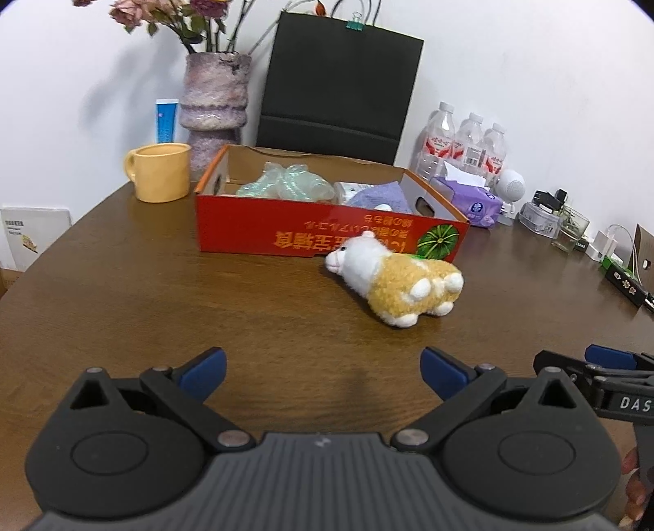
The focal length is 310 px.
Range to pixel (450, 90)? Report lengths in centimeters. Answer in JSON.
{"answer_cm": 55.1}
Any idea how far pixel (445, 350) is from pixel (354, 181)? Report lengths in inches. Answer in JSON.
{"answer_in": 14.6}
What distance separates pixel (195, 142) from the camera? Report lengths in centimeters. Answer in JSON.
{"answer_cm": 50.4}
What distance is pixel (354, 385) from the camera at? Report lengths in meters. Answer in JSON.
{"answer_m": 0.221}
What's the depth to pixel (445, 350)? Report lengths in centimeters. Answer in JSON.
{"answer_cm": 26.7}
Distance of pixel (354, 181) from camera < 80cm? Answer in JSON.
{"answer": true}
